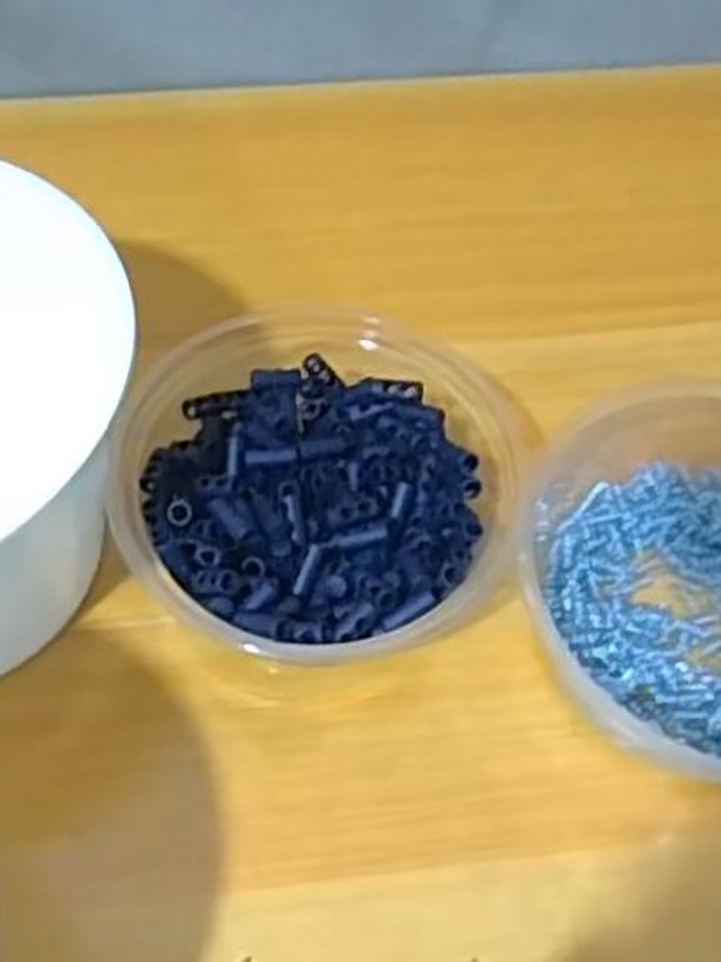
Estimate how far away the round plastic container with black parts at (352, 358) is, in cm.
39.2
